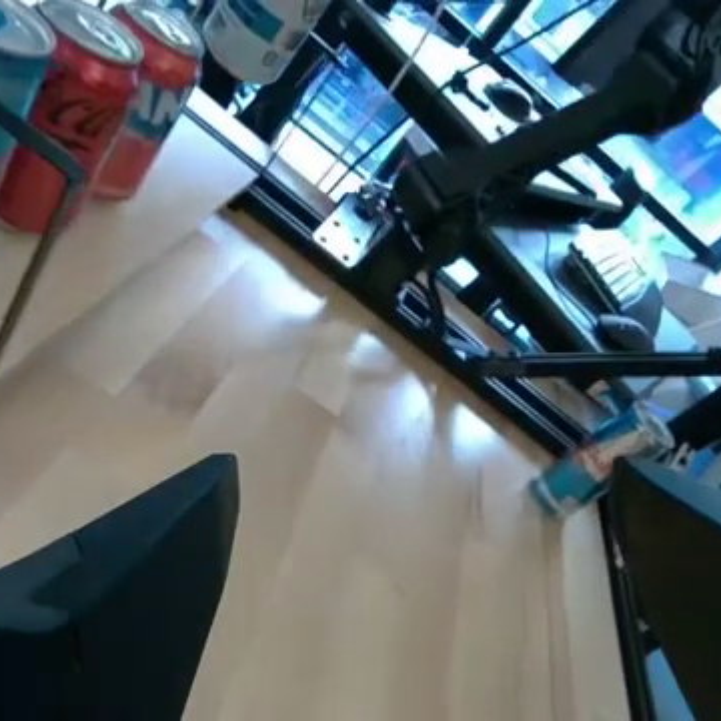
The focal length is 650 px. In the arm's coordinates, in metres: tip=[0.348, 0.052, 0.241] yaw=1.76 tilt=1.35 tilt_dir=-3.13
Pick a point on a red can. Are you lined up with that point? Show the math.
Red can: pixel (91, 81)
Spot straight below the gripper: below the image
Error right in the image ~ -0.121 m
Error up in the image ~ 0.270 m
Image right, in the arm's axes = (cos(yaw), sin(yaw)) = (cos(1.76), sin(1.76)) = (-0.188, 0.982)
Image up, in the arm's axes = (-sin(yaw), cos(yaw)) = (-0.982, -0.188)
Move = error right * image right + error up * image up = -0.121 * (-0.188, 0.982) + 0.270 * (-0.982, -0.188) = (-0.242, -0.170) m
Goal = tip + move = (0.348, 0.052) + (-0.242, -0.170) = (0.106, -0.118) m
Length of the move = sqrt((-0.242)**2 + (-0.170)**2) = 0.296 m
Lined up (within 0.02 m)? 0.296 >= 0.02, so no
